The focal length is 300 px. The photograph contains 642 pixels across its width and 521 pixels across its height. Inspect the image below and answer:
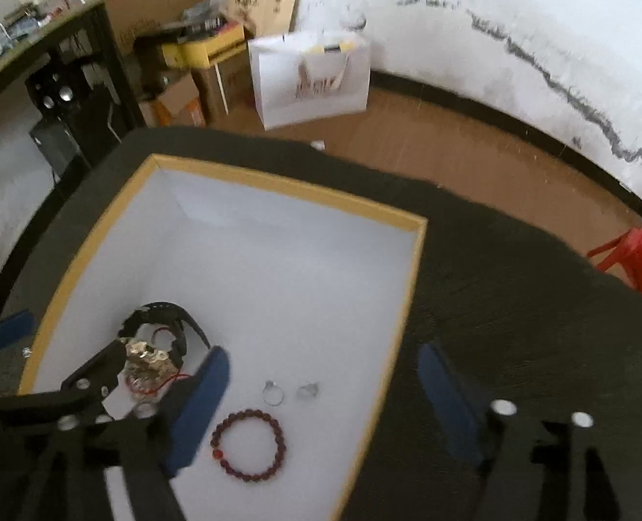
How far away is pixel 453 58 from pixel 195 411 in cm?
147.9

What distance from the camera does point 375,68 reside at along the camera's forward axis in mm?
1220

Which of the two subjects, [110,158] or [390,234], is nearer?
[390,234]

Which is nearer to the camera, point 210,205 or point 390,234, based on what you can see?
point 390,234

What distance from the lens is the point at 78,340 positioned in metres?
0.189

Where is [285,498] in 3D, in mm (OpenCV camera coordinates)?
(-30, 194, 186)

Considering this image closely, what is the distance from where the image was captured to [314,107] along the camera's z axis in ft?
3.570

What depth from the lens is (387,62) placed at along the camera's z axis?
116.9 cm

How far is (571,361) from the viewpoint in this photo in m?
0.237

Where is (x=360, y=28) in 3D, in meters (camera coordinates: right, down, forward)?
(0.174, -1.074, 1.059)

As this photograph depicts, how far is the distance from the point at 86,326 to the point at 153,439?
0.690 ft

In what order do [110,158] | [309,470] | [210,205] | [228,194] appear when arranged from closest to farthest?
[309,470], [228,194], [210,205], [110,158]

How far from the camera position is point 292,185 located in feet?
0.688

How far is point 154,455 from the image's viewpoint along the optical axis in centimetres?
5.4

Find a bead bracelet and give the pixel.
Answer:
(248, 445)

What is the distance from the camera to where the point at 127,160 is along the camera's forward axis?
39.2 centimetres

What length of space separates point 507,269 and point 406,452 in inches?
8.96

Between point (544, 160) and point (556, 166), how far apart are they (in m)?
0.077
